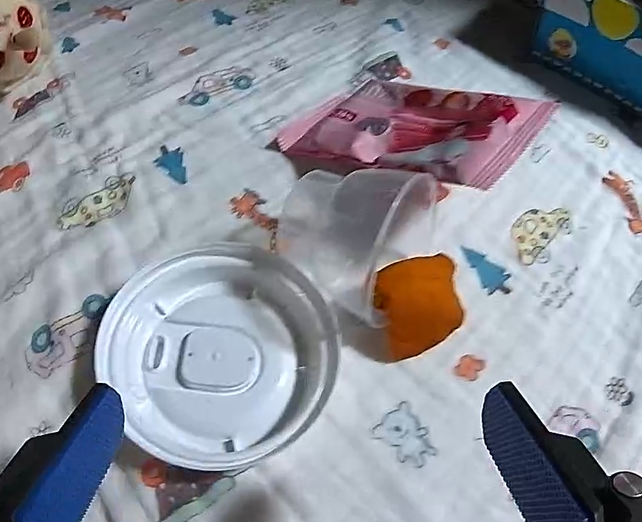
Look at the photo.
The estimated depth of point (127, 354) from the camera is 0.184 meters.
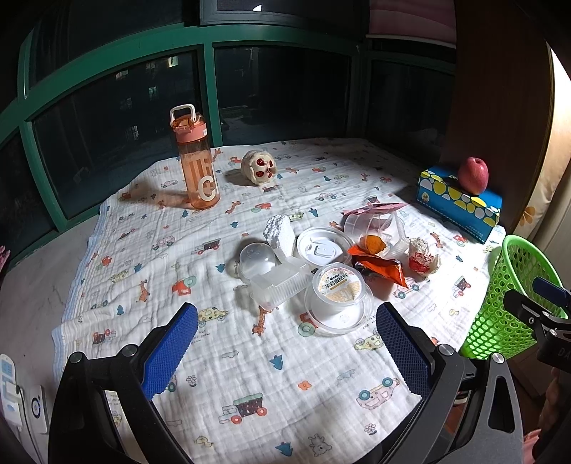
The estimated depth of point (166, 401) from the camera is 0.182 meters.
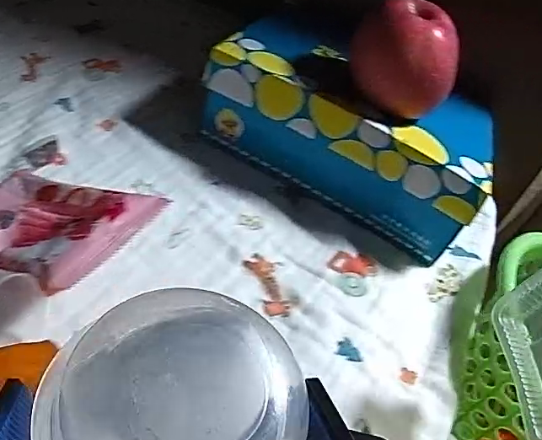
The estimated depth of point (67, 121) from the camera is 0.379 meters.
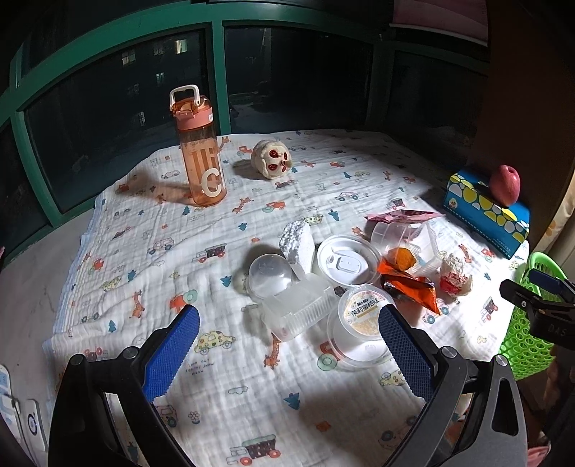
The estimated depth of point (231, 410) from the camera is 0.176 meters.
